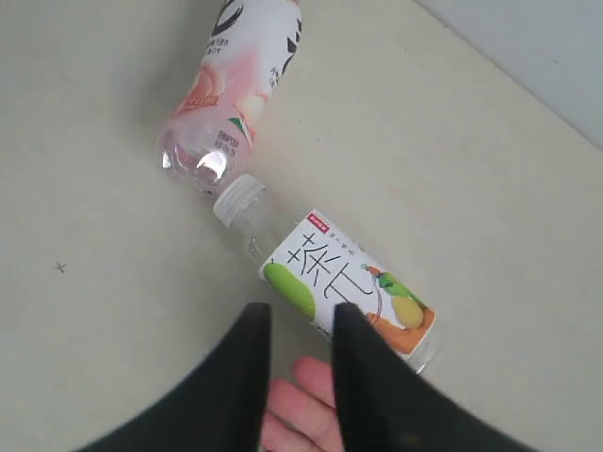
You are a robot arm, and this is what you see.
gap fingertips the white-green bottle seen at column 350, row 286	19 cm
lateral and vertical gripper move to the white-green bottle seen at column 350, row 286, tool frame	right 4 cm; down 8 cm
